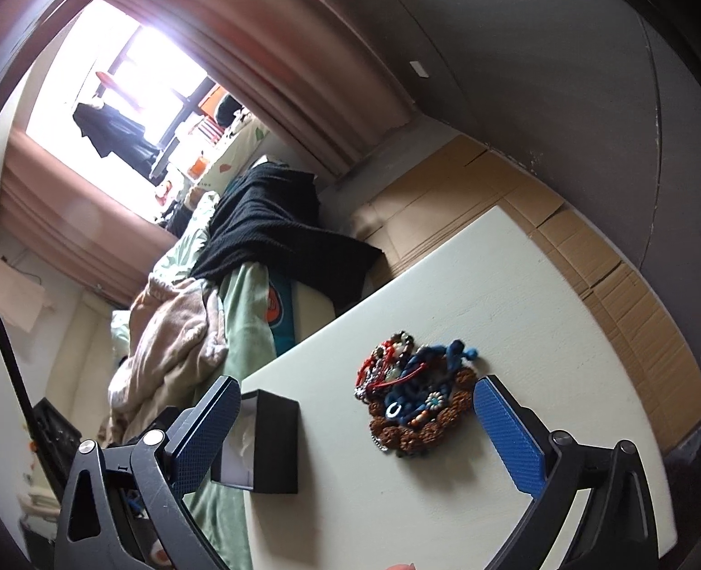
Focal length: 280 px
viewer distance to pixel (383, 482)	19.5 centimetres
lens-to-pixel (516, 393) distance	16.6 centimetres
distance camera to pixel (498, 405)	8.3 centimetres
lens-to-pixel (366, 85) distance	117.0 centimetres
measured depth of pixel (345, 326)	32.3 centimetres
estimated 3D distance, pixel (383, 482) to pixel (498, 405)	17.0 centimetres
pixel (498, 337) distance to camera	19.7 centimetres
